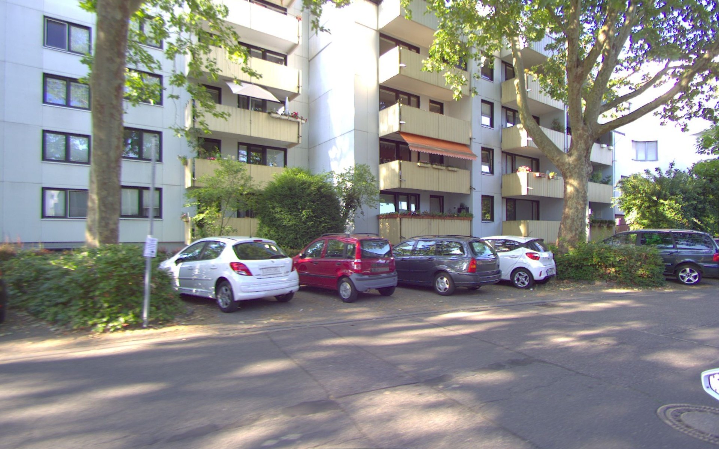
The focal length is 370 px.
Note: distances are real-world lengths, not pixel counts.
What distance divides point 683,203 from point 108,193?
27.7 meters

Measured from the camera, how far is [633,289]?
10321 millimetres

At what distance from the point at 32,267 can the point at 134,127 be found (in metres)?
12.6

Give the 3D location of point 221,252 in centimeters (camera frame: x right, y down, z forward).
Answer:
(-289, 49, 756)

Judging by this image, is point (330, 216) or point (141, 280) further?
point (330, 216)

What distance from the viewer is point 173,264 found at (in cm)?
845

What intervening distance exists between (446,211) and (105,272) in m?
16.7

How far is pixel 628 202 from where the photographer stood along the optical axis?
2245cm

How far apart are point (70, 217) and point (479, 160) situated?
24.2m

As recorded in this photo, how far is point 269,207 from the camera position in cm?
1416

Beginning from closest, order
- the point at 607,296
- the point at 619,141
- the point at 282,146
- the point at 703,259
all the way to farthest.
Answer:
the point at 607,296, the point at 703,259, the point at 282,146, the point at 619,141

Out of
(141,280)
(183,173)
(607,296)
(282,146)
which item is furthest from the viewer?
(282,146)

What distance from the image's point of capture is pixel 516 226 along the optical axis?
21.8m

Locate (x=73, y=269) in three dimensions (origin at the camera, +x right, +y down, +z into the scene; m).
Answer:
(-4.67, 0.66, 5.95)

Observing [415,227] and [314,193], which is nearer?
[314,193]

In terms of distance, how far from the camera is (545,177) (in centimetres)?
2284

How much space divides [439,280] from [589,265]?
579 cm

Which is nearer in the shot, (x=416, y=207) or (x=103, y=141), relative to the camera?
(x=103, y=141)

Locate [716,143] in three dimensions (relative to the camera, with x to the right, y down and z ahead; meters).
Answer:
(21.97, -5.01, 22.88)

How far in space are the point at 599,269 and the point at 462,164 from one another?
1121 centimetres

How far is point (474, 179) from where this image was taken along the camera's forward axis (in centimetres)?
2161

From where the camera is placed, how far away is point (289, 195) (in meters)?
14.1

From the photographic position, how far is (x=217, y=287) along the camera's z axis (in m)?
7.47
